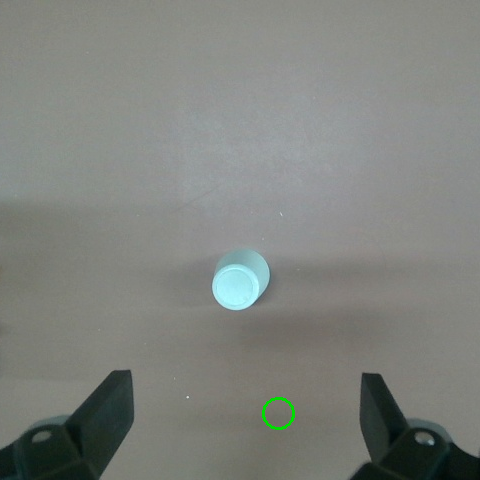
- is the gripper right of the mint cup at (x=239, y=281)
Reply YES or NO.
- YES
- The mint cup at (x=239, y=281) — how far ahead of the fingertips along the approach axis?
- Close to 292 millimeters.
